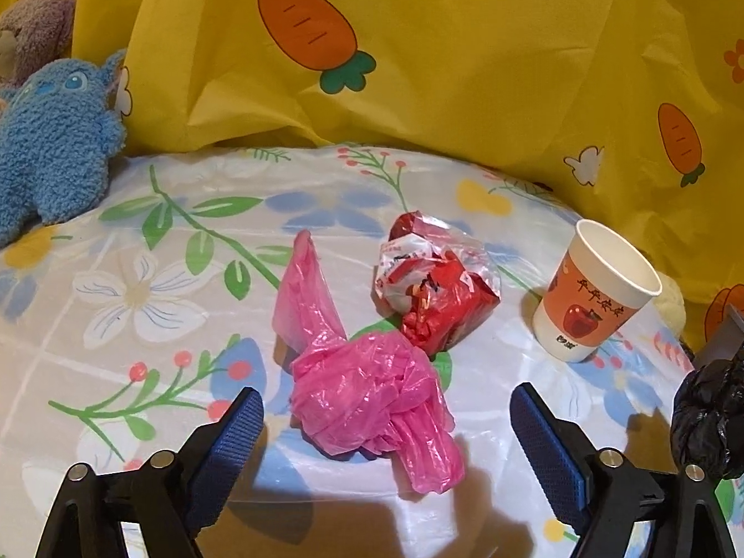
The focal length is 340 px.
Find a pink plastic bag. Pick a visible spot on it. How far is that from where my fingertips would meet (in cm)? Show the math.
Where the fingertips would meet: pixel (386, 389), depth ≈ 13.1 cm
Pink plastic bag: pixel (370, 392), depth ≈ 11.4 cm
Forward = object depth - fingertip depth = 11.4 - 13.1 = -1.7 cm
Right of the fingertips ≈ -0.5 cm
Down from the fingertips ≈ -0.3 cm
Total distance = √(forward² + right² + down²) = √((-1.7)² + (-0.5)² + (-0.3)²) = 1.8 cm
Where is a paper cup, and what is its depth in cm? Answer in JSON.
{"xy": [605, 281], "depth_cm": 15.8}
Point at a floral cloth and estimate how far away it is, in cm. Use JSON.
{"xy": [115, 331], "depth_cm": 14.4}
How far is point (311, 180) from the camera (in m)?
0.291
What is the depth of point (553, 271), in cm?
27.2
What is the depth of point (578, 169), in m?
0.328
